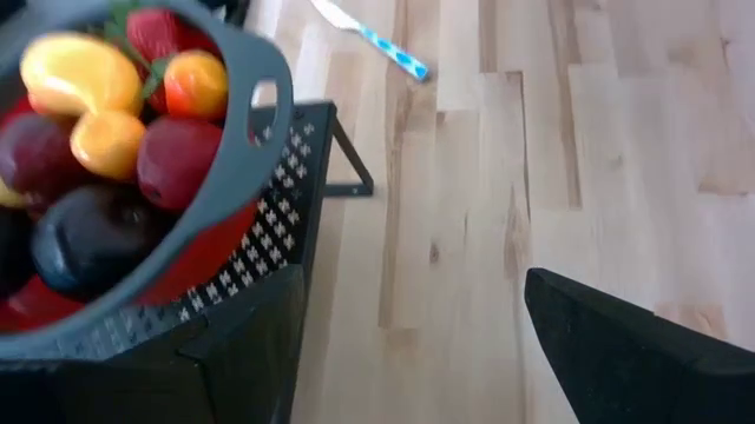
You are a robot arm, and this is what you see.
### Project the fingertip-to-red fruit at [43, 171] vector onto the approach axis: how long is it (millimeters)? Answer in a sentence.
Moving straight along its axis, the tool tip reaches the level of the red fruit at [43, 171] after 81 mm.

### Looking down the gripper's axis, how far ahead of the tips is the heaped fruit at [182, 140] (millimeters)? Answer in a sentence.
The approach-axis offset between the TCP and the heaped fruit at [182, 140] is 72 mm.

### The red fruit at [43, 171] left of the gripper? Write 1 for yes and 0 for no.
1

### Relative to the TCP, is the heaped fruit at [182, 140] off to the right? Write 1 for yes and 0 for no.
0

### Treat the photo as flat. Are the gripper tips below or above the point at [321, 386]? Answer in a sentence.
In the photo, the gripper tips are above the point at [321, 386].

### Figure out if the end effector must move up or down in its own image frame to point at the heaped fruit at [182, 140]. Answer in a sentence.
To line up on the heaped fruit at [182, 140], the camera view shows the gripper should go up.

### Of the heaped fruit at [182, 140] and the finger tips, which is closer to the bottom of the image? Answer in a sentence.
The finger tips are closer to the bottom edge than the heaped fruit at [182, 140].

